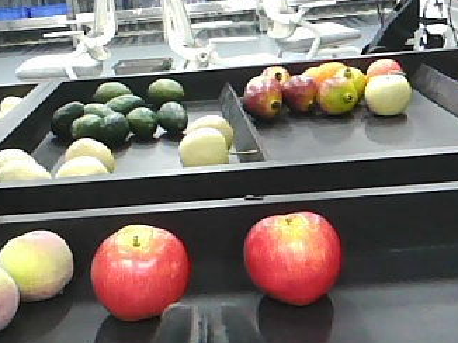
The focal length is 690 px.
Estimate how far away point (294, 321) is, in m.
0.681
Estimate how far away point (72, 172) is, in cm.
96.3
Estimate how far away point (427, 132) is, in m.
1.222
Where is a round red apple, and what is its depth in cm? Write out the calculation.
Position in the image: (142, 264)
Edges: (101, 301), (178, 240)
Apparent span = √((178 − 101)² + (301 − 240)²) = 98 px
Actual span ≈ 9.7 cm
Distance = focal length × actual span ÷ apparent span = 690 × 9.7 ÷ 98 = 68.3 cm
